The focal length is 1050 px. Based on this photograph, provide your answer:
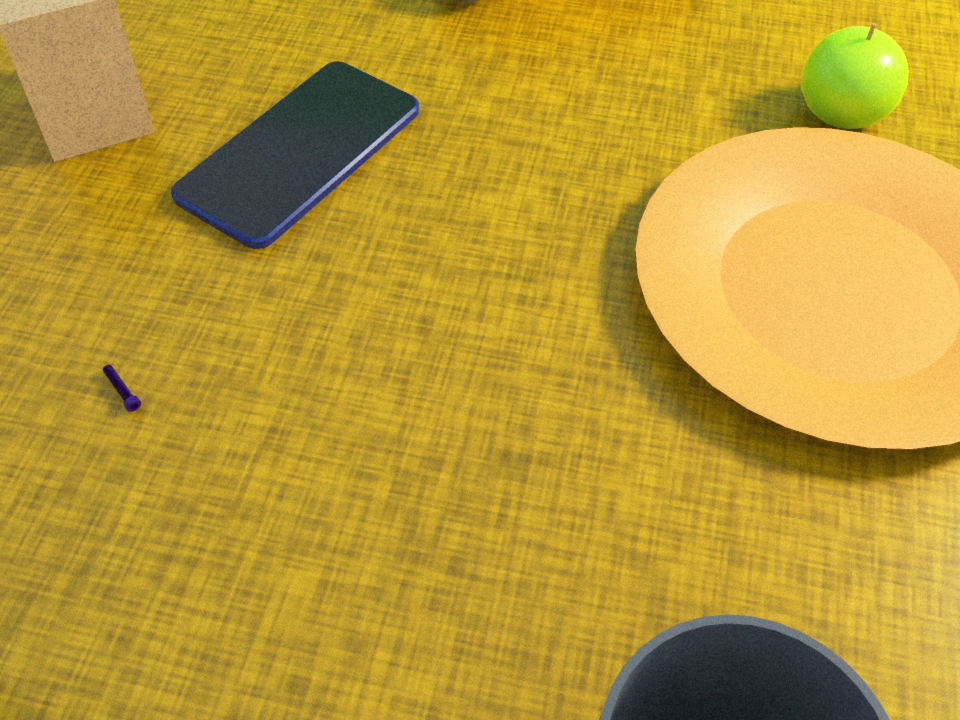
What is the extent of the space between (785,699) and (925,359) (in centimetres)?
23.3

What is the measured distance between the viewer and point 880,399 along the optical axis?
50.6 cm

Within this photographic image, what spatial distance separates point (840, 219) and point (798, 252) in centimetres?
3.8

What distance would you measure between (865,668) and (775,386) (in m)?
0.137

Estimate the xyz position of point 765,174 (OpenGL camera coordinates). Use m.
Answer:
(0.162, 0.106, -0.595)

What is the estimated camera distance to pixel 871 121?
0.613 meters

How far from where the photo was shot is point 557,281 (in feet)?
1.836

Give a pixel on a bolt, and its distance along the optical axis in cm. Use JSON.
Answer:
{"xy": [122, 389], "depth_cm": 50.6}

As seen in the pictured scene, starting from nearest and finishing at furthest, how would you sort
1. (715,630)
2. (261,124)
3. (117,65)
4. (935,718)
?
1. (715,630)
2. (935,718)
3. (117,65)
4. (261,124)

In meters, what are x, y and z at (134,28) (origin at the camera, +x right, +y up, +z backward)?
(-0.226, 0.217, -0.684)

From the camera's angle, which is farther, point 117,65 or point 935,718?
point 117,65

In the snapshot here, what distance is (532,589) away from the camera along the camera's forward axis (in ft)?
1.490

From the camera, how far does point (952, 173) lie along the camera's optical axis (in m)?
0.590

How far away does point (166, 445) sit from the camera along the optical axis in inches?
19.49

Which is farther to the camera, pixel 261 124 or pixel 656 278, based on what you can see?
pixel 261 124

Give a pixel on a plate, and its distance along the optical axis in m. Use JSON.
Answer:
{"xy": [815, 282], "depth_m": 0.556}

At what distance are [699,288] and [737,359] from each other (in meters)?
0.049

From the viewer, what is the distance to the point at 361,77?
645 mm

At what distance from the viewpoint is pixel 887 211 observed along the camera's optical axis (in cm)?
58.7
